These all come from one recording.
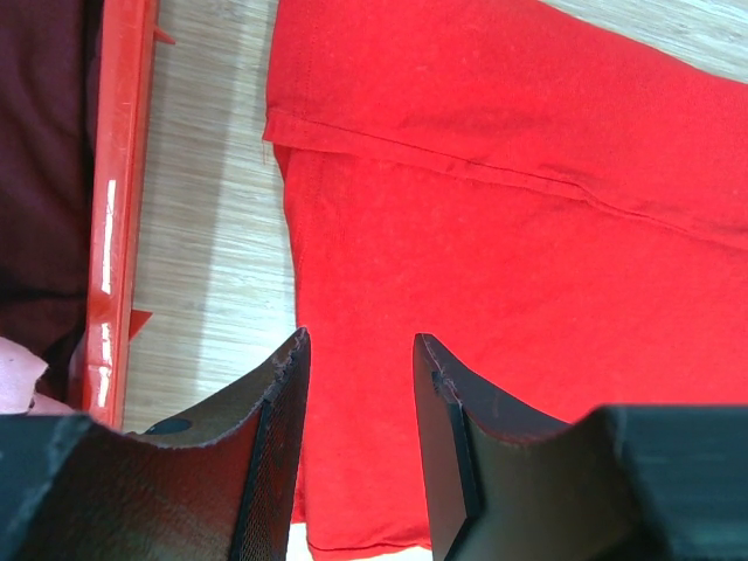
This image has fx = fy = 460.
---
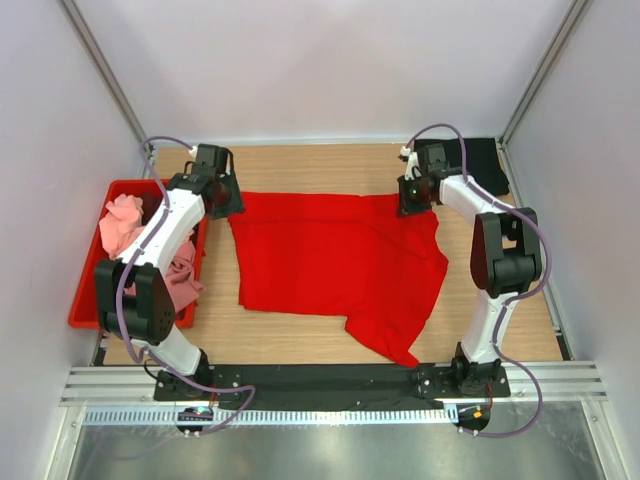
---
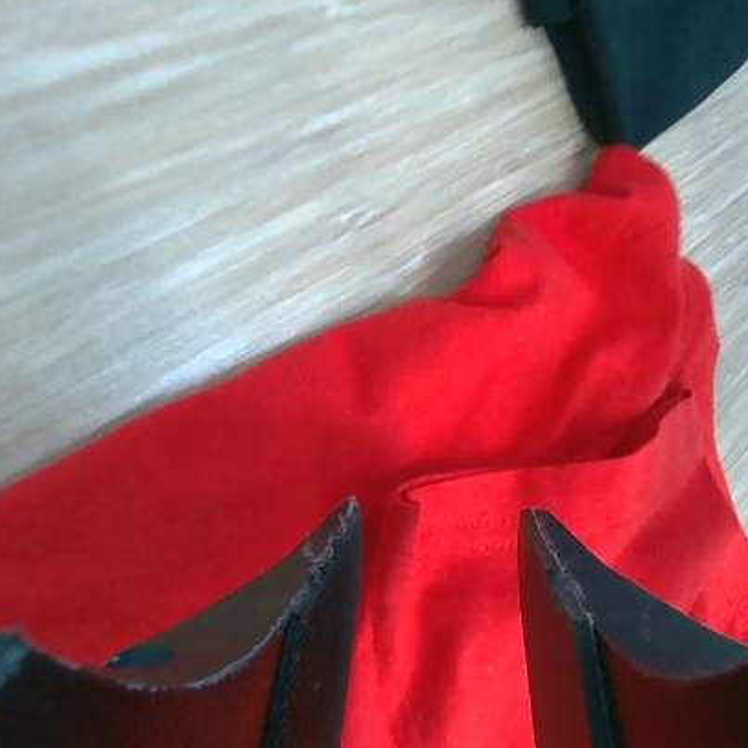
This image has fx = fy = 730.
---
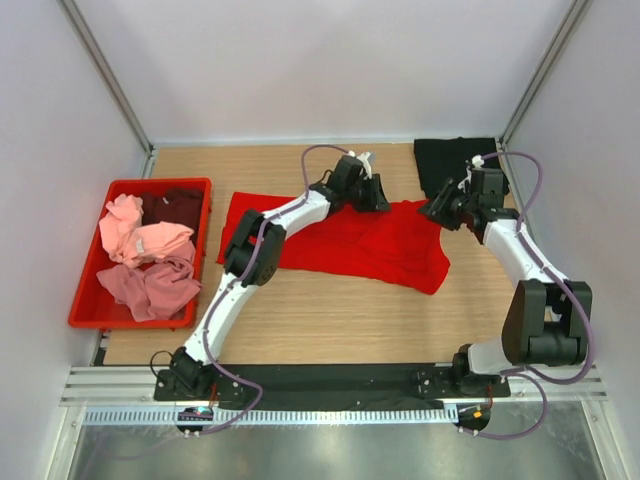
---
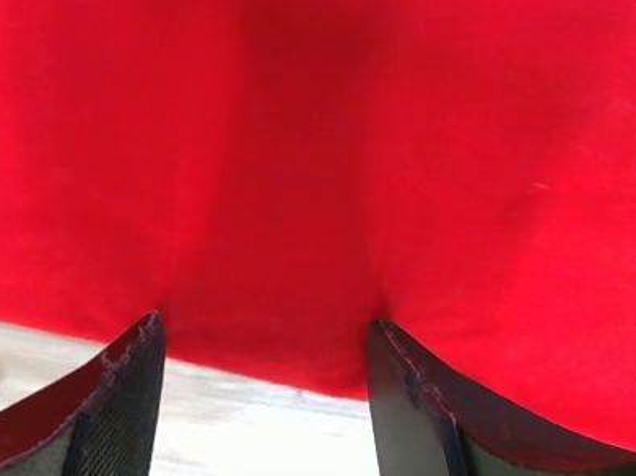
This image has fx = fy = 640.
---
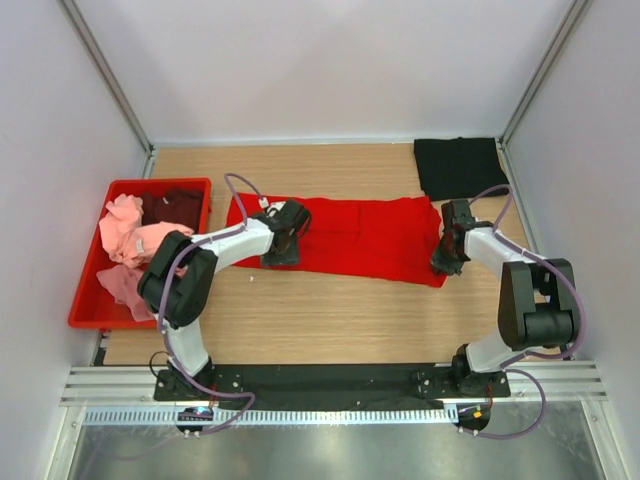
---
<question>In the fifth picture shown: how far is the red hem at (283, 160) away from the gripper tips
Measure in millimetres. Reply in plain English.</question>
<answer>42 mm.</answer>
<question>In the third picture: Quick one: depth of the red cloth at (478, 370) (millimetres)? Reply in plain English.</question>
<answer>186 mm from the camera.</answer>
